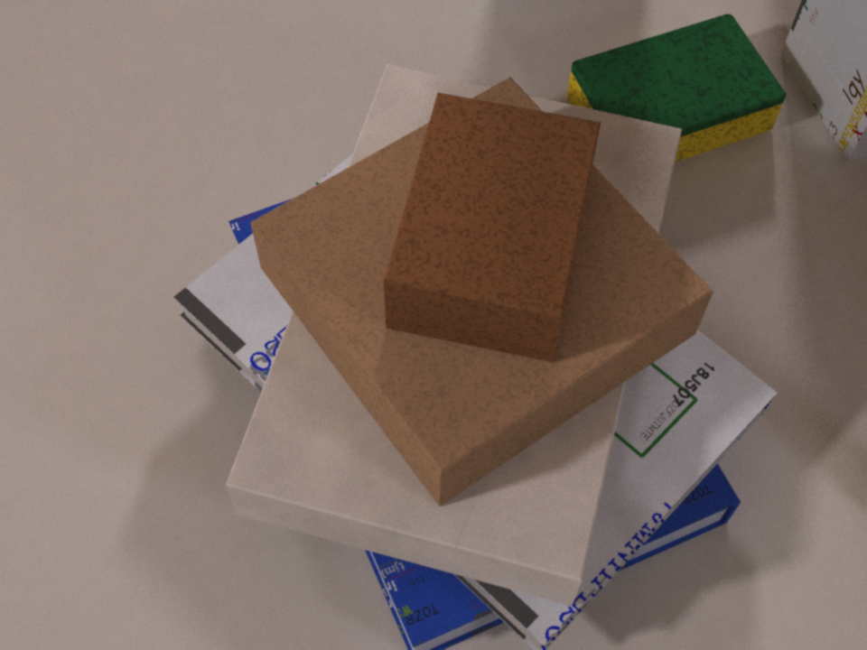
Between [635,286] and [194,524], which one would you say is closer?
[635,286]

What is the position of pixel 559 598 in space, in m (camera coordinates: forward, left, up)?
(0.418, -0.044, -0.095)

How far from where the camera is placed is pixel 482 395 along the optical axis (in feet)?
1.283

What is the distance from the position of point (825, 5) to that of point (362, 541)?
1.073 feet

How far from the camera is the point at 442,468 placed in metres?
0.379

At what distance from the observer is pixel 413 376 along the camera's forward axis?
0.394 meters

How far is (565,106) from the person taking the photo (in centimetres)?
49.0

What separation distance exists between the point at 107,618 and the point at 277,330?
12.9 cm

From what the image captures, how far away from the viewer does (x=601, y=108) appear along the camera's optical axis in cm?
54.7

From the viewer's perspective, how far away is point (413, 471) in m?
0.413

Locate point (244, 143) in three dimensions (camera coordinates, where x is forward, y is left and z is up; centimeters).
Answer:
(56.9, 9.0, 8.7)

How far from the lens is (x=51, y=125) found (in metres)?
0.573

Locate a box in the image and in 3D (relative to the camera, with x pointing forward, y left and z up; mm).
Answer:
(490, 227), at (384, -18, 31)

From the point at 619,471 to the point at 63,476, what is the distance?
8.84 inches

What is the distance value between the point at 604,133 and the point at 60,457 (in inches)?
10.21

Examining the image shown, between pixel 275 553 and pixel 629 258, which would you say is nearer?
pixel 629 258

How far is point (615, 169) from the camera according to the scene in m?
0.475

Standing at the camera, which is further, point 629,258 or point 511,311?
point 629,258
